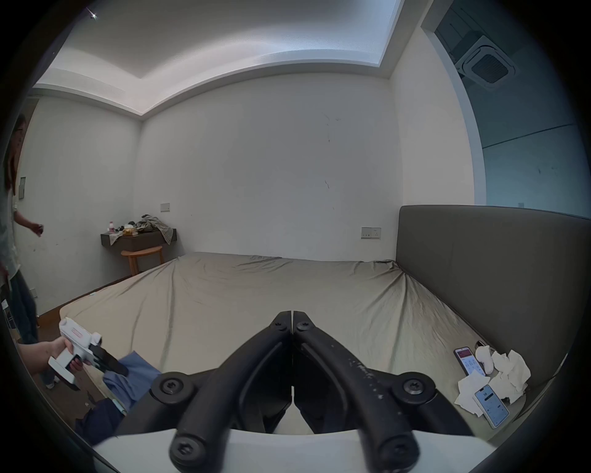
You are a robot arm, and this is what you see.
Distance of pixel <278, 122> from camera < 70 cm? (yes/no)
no

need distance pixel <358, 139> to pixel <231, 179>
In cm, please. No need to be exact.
roughly 121 cm

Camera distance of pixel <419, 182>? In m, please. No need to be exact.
roughly 1.06 m

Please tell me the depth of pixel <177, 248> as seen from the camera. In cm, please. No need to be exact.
roughly 172 cm

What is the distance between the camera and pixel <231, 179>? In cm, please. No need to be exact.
roughly 152 cm

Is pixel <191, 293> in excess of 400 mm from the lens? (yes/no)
yes

